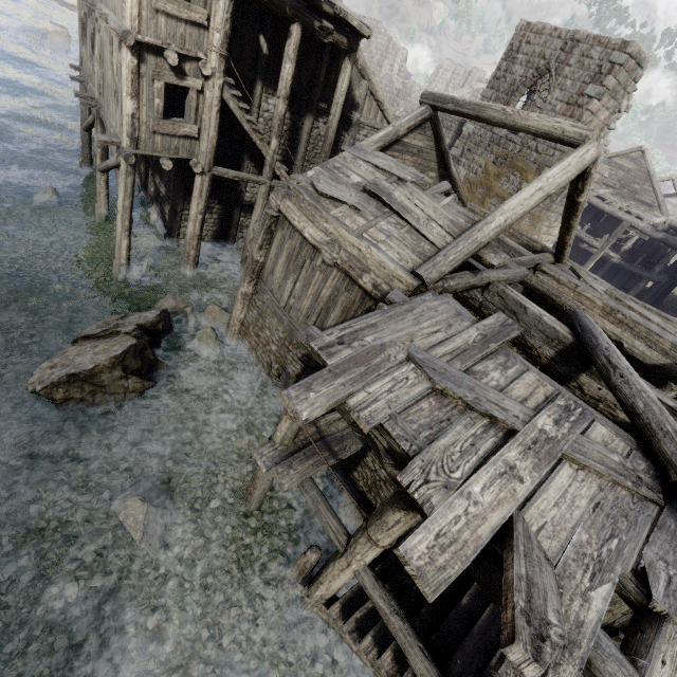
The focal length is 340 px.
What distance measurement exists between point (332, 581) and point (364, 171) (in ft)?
28.4

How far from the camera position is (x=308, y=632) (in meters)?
6.41

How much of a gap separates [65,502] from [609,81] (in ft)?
75.8

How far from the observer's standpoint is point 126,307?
37.8 feet

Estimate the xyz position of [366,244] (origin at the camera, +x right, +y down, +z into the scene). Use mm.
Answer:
(572, -1910, 6906)

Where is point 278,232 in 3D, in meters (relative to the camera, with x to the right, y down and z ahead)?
(-1.59, -2.83, 9.01)

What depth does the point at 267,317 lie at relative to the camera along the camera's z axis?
10031mm

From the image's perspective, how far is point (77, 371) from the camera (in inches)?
292

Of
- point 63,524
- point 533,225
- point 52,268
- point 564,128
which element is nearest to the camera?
point 63,524

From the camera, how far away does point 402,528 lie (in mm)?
4383

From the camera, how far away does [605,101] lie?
14844 mm

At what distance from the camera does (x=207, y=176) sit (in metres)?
11.7

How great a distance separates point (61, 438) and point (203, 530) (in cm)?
396

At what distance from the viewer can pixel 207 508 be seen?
757 cm

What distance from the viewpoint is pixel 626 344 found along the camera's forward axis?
30.1 ft

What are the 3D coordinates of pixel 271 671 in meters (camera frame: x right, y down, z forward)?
(-1.17, 5.77, 5.87)

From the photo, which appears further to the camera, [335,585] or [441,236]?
[441,236]

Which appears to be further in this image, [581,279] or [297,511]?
[581,279]

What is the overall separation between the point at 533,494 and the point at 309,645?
5465 mm

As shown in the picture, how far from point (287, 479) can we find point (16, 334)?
9.24 metres

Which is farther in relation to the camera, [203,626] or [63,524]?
[63,524]

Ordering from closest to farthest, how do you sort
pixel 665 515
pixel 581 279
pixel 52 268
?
pixel 665 515, pixel 581 279, pixel 52 268

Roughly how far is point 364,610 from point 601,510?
4.24m
